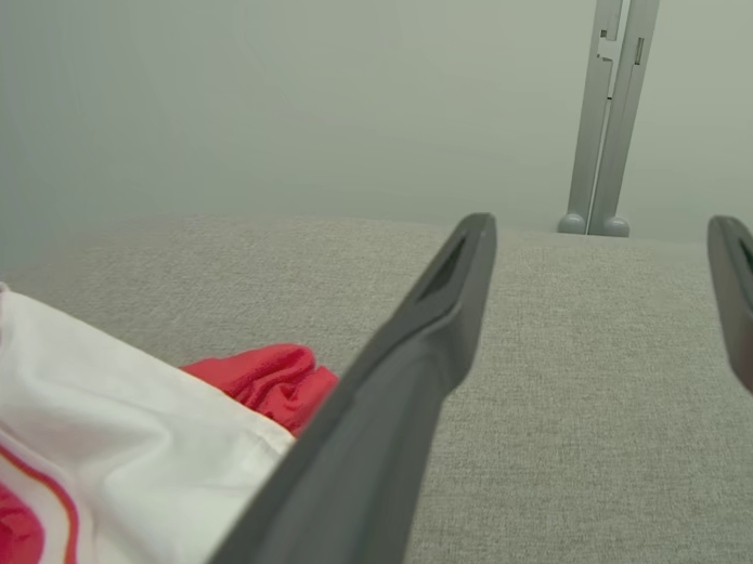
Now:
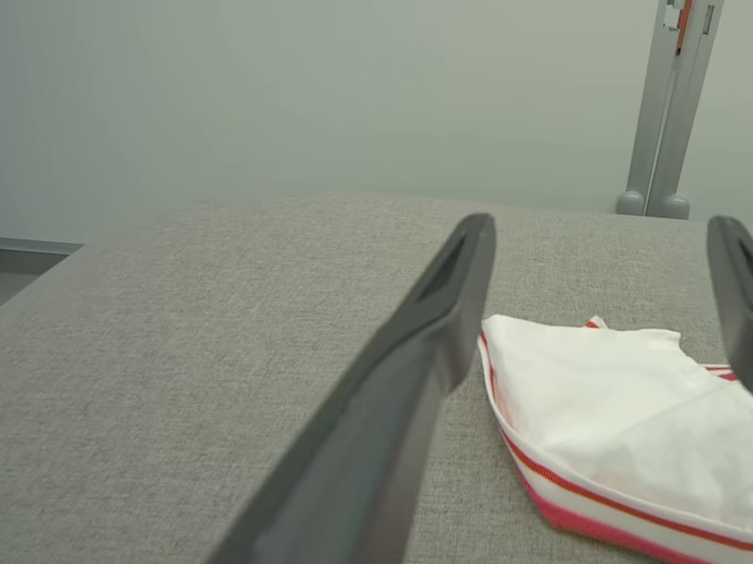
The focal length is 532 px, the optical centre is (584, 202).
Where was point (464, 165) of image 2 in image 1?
[407, 189]
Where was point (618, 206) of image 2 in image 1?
[560, 228]
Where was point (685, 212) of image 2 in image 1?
[626, 233]
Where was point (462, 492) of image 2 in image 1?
hidden
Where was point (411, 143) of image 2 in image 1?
[354, 168]
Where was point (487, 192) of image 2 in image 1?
[423, 214]
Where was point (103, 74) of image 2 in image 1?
[41, 100]
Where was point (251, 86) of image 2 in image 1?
[193, 112]
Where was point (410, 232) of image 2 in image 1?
[337, 248]
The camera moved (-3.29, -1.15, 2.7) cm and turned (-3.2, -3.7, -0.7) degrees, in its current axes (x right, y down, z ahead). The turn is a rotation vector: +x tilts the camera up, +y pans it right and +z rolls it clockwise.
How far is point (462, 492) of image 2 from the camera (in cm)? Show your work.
Same point in image 1: hidden, so can't triangulate
Depth ≈ 21.0 cm
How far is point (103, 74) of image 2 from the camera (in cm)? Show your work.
Same point in image 1: (41, 100)
Lens distortion: too large to triangulate
Depth ≈ 64.2 cm
